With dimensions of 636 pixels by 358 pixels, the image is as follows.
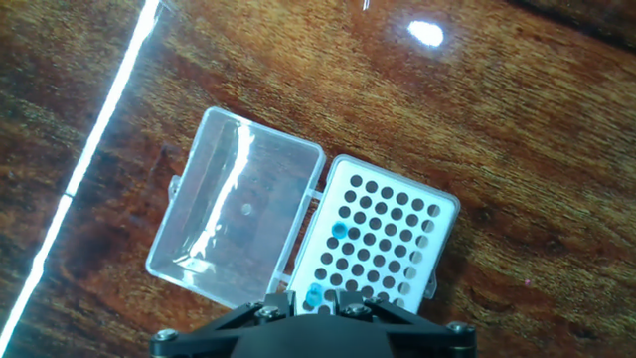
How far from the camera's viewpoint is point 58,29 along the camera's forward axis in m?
0.342

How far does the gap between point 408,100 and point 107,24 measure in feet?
0.773

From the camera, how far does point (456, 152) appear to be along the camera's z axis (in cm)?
34.1

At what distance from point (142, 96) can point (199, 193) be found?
0.085 meters

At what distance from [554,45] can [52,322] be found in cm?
43.4

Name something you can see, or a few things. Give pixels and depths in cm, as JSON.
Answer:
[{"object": "white holder", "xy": [383, 244], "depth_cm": 28.6}]

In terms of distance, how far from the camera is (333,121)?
0.342 metres

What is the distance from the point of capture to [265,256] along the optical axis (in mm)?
340

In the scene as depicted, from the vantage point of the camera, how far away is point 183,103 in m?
0.342

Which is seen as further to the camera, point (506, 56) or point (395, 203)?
point (506, 56)

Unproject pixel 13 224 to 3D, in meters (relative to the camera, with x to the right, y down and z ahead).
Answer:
(-0.233, 0.037, 0.342)

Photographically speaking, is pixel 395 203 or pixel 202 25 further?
pixel 202 25

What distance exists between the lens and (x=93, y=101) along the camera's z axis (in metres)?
0.342

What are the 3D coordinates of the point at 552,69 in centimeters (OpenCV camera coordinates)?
(17.5, -8.0, 34.1)

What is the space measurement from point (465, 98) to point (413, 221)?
11.4 cm

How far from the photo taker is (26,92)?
0.342 m

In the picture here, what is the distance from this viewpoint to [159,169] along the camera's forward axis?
1.121ft
